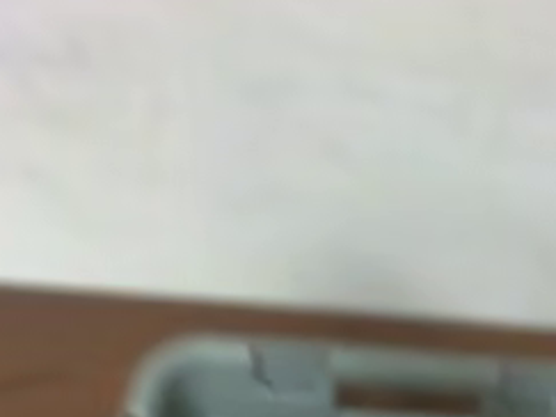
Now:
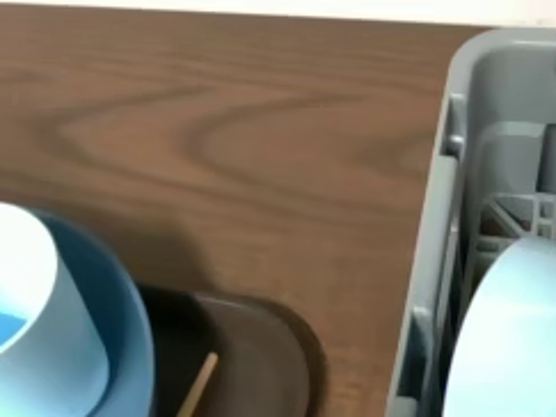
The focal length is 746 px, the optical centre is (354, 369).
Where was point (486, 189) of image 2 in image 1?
out of view
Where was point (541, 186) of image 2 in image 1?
out of view
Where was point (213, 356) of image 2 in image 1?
out of view
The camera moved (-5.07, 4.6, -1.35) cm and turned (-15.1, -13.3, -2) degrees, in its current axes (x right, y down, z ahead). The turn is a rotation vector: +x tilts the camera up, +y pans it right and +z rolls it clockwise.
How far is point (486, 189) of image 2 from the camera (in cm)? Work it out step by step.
In image 1: out of view, so can't triangulate
Estimated depth ≈ 34.0 cm
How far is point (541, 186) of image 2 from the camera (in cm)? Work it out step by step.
In image 1: out of view, so can't triangulate
Estimated depth ≈ 34.8 cm
